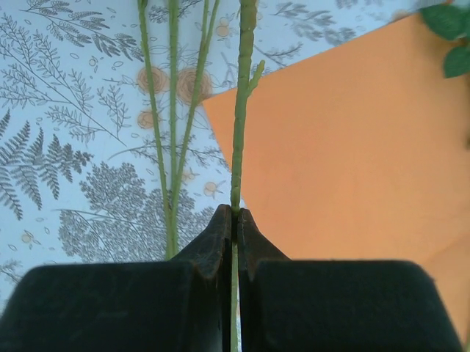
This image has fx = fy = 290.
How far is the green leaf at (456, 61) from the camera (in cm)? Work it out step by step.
Physical size: about 3.3 cm
Edges: (456, 47), (456, 75)
Size in pixels = 75 - 47 = 28 px
Distance = focal length * physical size / size in pixels = 290 * 3.3 / 28 = 34.2 cm
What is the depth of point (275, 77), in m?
0.308
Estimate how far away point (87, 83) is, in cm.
27.4
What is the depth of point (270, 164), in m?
0.313
